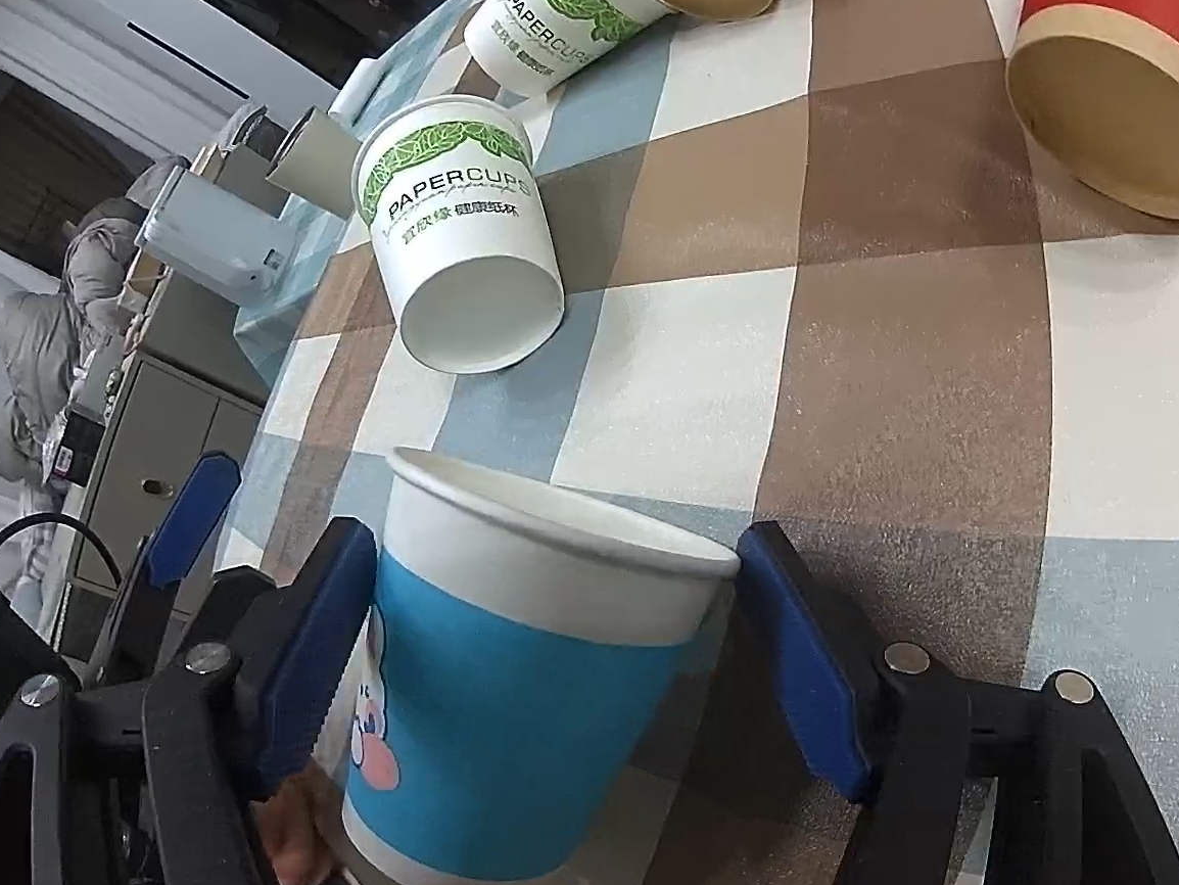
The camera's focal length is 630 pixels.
Cutting a taut straight cable from the camera to each object, which object, the white cup at (447, 197) or the blue cup at (532, 617), gets the longer cable?
1) the blue cup
2) the white cup
2) the white cup
Suppose you tipped the photo onto its side so its top edge faced right. Which of the white cup at (447, 197) or the blue cup at (532, 617) would sit nearer the left edge?
1) the blue cup
2) the white cup
1) the blue cup
If the picture loses rows of pixels from its top, does the white cup at (447, 197) outlast the blue cup at (532, 617)?
1) yes
2) no
2) no
